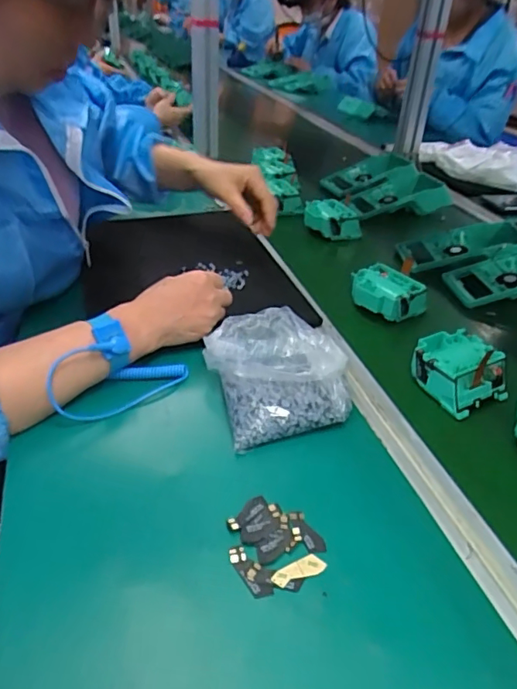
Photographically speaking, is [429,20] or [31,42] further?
[429,20]

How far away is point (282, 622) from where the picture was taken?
445 mm

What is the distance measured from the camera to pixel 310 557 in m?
0.35

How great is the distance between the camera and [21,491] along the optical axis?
51.7 centimetres

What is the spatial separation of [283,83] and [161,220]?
5.730 ft

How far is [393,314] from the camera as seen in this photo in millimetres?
614

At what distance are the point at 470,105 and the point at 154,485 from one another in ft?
5.57

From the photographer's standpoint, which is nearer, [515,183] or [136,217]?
[136,217]

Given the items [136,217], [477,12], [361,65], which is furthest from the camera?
[361,65]

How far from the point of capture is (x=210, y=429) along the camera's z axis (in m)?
0.50

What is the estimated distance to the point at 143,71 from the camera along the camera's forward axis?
2.16 metres

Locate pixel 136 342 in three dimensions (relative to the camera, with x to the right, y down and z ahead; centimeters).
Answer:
(-11.4, -0.2, 48.5)

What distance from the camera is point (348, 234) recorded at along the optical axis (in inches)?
32.73

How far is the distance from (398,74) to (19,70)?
1794 millimetres

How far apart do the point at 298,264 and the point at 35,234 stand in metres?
0.44

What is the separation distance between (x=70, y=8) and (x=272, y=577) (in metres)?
0.42

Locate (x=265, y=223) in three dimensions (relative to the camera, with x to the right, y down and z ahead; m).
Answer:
(0.009, -0.159, 0.681)

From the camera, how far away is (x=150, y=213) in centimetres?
86.5

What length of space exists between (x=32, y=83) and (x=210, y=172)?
0.28 metres

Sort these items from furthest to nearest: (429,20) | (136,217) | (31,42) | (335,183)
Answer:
(429,20) → (335,183) → (136,217) → (31,42)

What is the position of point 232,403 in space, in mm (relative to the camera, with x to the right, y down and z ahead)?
(-23, 52, 453)

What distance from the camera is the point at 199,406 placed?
50.6 cm

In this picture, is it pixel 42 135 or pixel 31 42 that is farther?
pixel 42 135
